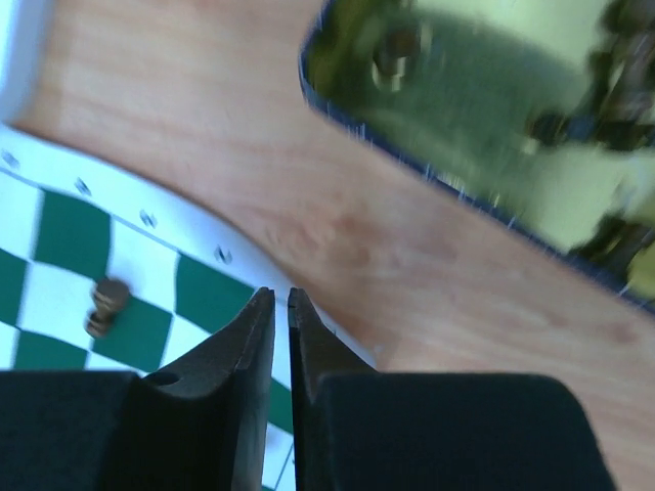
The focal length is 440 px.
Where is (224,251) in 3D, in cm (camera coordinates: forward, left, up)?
(19.6, 4.7, -0.3)

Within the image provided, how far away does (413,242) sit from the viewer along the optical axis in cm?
19.3

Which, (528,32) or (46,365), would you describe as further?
(46,365)

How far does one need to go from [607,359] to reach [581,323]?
0.068ft

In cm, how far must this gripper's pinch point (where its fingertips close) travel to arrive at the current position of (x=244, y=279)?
5.4

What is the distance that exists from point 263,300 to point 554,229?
0.130 m

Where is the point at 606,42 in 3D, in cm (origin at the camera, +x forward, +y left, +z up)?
(17.2, -10.5, 7.7)

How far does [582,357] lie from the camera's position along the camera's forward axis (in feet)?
0.657

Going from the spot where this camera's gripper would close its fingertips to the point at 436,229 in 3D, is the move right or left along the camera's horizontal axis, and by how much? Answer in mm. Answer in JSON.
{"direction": "right", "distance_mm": 62}

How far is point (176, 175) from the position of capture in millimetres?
192

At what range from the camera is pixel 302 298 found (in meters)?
0.128

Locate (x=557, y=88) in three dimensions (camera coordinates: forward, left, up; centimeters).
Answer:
(17.6, -8.9, 6.1)

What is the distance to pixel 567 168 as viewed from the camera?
0.183 metres

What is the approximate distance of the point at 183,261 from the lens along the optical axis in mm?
199

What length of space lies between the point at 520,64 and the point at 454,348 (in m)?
0.121

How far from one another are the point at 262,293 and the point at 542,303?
0.421 ft

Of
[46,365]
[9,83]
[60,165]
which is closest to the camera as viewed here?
[9,83]

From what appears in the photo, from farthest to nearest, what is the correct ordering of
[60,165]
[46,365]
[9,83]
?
[46,365] → [60,165] → [9,83]

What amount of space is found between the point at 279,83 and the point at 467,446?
0.174m

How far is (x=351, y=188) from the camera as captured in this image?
0.189 m

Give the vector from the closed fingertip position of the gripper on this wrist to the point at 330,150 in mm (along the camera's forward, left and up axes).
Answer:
(38, -17, 59)

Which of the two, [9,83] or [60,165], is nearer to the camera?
[9,83]

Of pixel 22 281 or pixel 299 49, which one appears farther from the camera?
pixel 22 281

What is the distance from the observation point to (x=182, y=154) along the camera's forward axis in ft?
0.623

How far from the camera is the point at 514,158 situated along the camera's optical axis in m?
0.183

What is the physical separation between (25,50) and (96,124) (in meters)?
0.039

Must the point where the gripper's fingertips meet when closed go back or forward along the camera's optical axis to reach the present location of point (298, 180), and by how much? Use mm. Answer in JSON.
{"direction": "forward", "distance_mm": 41}
